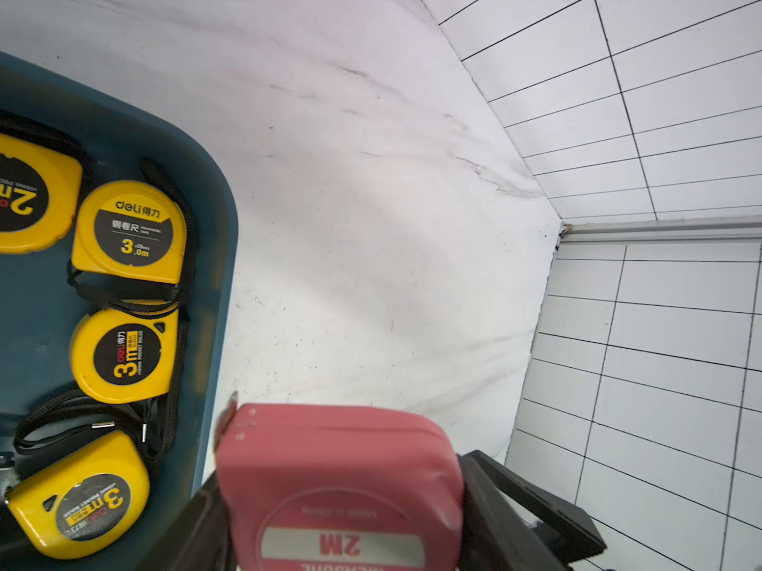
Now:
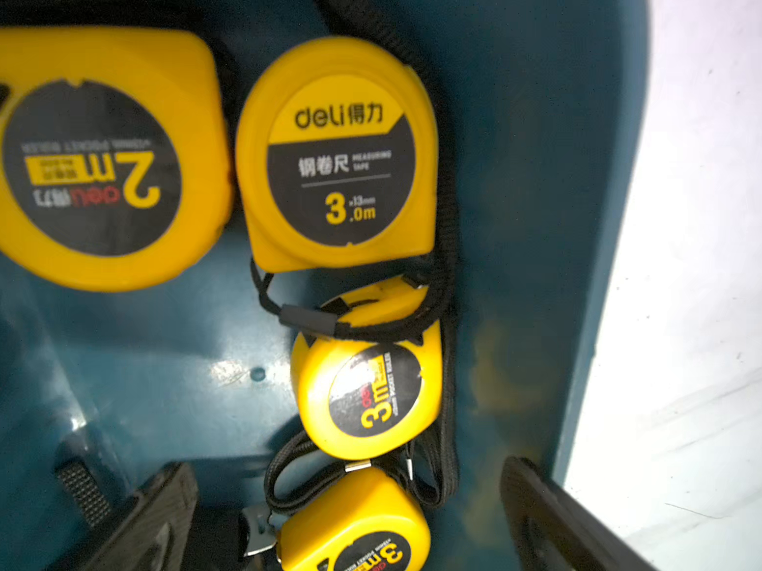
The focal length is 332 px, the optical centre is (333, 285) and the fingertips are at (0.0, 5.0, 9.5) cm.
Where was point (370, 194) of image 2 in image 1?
[147, 245]
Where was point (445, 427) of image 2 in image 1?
[171, 394]
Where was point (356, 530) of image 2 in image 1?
[87, 471]
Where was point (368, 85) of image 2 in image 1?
[155, 203]
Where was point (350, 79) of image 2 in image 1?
[146, 198]
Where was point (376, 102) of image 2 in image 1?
[157, 210]
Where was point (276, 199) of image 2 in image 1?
[95, 233]
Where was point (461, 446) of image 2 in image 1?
[180, 407]
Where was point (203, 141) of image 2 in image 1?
[65, 198]
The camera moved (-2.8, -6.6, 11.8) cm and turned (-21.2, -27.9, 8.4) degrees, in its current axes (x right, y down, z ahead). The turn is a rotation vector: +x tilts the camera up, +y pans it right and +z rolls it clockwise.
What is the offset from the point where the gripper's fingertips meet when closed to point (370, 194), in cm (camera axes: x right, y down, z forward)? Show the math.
Match in image 1: (147, 245)
Lens distortion: small
Without the rotation = (147, 245) rotated by (21.2, 27.9, -8.4) degrees = (305, 139)
Parallax in x = 305 − 370 = -65 px
Pixels from centre = 305 − 333 = -28 px
Depth = (focal length × move right − pixels from centre × move ahead) ÷ parallax = (332 × (-2.8) − (-28) × 11.8) ÷ (-65) = (-929.6 − (-330.4)) ÷ (-65) = -599.2 ÷ (-65) = 9.2 cm
Right of the camera = (x − centre x) × depth ÷ focal length = (370 − 333) × 9.2 ÷ 332 = 1.0 cm
Down from the camera = (y − centre y) × depth ÷ focal length = (194 − 285) × 9.2 ÷ 332 = -2.5 cm
Offset = (right, down, depth) − fingertips = (1.0, -2.5, 9.2) − (0.0, 5.0, 9.5) = (1.0, -7.5, -0.3) cm
If I closed now, would that point be between the fingertips? no
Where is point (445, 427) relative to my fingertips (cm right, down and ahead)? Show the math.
Match in image 1: (171, 394)
Lens distortion: small
Without the rotation = (171, 394) rotated by (21.2, 27.9, -8.4) degrees = (355, 270)
Parallax in y = 270 − 427 = -157 px
Pixels from centre = 270 − 285 = -15 px
Depth = (focal length × move down − pixels from centre × move ahead) ÷ parallax = (332 × (-6.6) − (-15) × 11.8) ÷ (-157) = (-2191.2 − (-177)) ÷ (-157) = -2014.2 ÷ (-157) = 12.8 cm
Right of the camera ≈ 4.3 cm
Down from the camera ≈ 5.1 cm
Offset = (right, down, depth) − fingertips = (4.3, 5.1, 12.8) − (0.0, 5.0, 9.5) = (4.3, 0.1, 3.3) cm
If I closed now, would that point be between the fingertips? no
